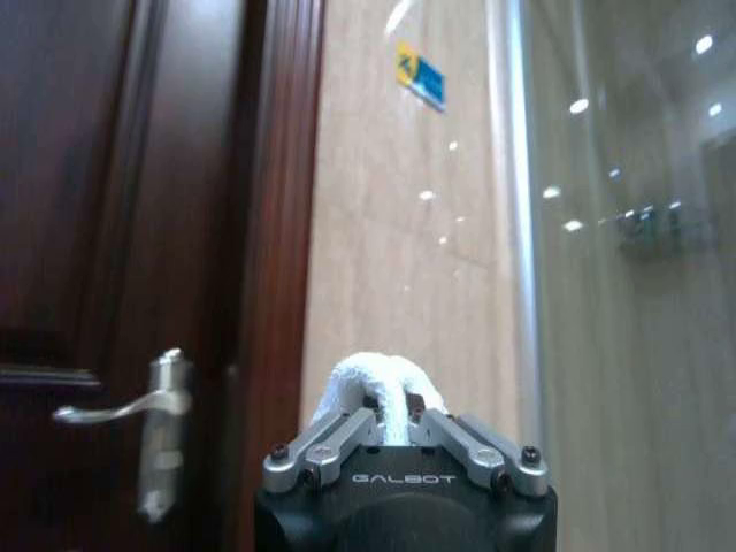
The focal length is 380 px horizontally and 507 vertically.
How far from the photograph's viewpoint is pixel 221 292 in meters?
0.483

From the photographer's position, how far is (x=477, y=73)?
31.14 inches

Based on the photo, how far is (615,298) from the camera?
0.737 m

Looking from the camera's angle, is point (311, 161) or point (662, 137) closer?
point (311, 161)

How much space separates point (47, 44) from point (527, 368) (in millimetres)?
793

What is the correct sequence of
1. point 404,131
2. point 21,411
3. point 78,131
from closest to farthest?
1. point 21,411
2. point 78,131
3. point 404,131

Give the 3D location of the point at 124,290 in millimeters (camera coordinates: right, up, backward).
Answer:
(-293, -8, -433)

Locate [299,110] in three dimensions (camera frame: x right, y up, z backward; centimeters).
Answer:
(-9.8, 16.5, -48.0)

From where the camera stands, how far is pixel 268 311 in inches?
16.62

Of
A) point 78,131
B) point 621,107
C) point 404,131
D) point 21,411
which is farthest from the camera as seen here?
point 621,107

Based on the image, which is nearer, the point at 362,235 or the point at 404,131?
the point at 362,235

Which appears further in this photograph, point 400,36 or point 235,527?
point 400,36

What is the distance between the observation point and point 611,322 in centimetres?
71.8

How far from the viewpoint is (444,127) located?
693 millimetres

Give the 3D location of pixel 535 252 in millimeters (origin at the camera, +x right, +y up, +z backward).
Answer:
(328, 44, -765)

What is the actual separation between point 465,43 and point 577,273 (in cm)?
41.6

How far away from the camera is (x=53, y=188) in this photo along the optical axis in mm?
404

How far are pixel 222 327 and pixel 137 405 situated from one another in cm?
11.1

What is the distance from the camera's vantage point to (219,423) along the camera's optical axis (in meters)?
0.441

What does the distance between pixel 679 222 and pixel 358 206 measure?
54.1cm

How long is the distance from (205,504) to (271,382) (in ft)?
0.455

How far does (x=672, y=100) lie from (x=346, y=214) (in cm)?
58.6

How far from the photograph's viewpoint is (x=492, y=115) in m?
0.805
